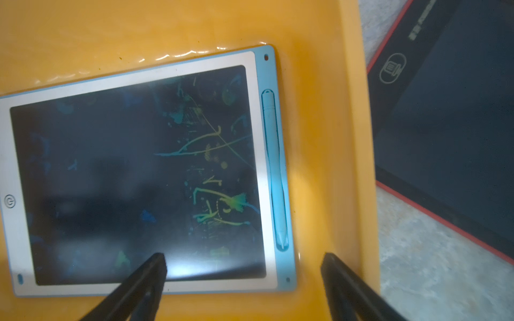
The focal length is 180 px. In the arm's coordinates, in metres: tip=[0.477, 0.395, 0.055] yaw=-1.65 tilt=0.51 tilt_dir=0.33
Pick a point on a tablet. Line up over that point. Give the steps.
Tablet: at (143, 159)
Spot straight below the gripper: (258, 237)
Gap right in the picture ≈ -0.087 m
Gap up in the picture ≈ 0.049 m
Picture right, in the arm's axes = (cos(yaw), sin(yaw)) = (cos(-1.65), sin(-1.65)) = (-0.079, -0.997)
Picture up, in the arm's axes = (-sin(yaw), cos(yaw)) = (0.997, -0.079)
Move = gap right × picture right + gap up × picture up = -0.087 × (-0.079, -0.997) + 0.049 × (0.997, -0.079) = (0.056, 0.083) m
Target = tip + move = (0.477, 0.395) + (0.056, 0.083) = (0.533, 0.478) m
Length of the move = √(0.056² + 0.083²) = 0.100 m
Already lined up (within 0.02 m)? 0.100 ≥ 0.02, so no
